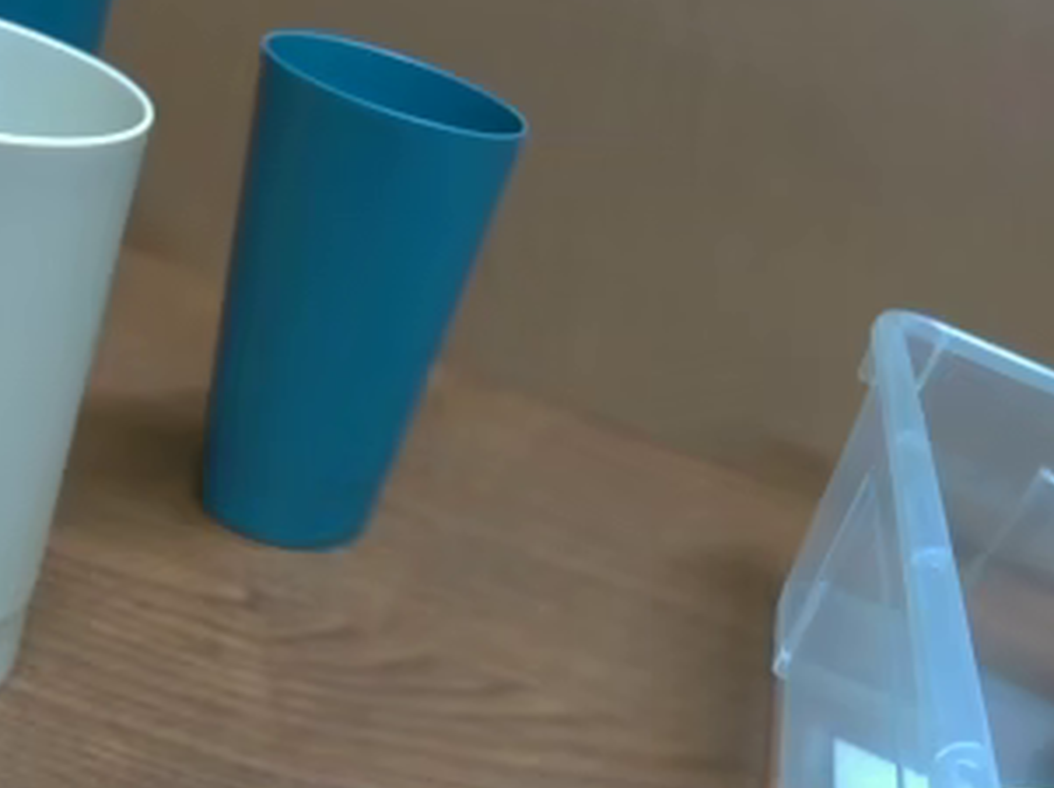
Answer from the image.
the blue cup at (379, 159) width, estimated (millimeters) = 75
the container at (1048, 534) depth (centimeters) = 49.1
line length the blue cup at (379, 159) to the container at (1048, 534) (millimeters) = 328
